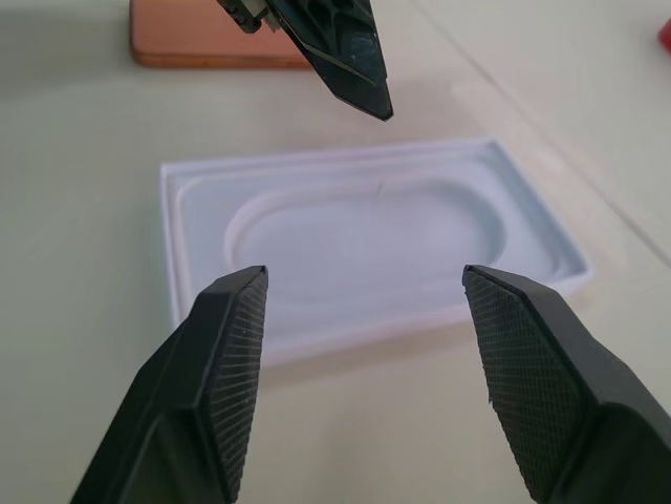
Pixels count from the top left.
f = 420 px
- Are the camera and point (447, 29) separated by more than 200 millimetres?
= yes
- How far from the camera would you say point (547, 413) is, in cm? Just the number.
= 6.4
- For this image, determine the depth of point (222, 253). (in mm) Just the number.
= 185
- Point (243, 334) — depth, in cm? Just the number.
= 7.5
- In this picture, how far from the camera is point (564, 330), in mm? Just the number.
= 66
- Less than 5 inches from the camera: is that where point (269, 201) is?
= no
